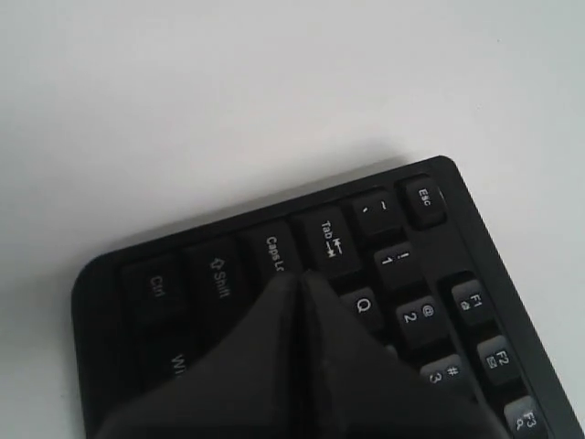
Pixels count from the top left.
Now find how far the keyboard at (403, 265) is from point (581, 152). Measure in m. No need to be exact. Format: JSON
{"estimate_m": 0.11}
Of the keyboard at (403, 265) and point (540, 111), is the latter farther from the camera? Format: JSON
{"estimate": true}
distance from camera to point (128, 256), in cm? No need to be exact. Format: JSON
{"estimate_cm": 14}
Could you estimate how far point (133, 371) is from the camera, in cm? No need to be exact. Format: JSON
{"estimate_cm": 13}
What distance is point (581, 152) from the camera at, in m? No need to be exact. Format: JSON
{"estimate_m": 0.20}
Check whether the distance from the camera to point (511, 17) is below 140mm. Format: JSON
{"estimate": false}
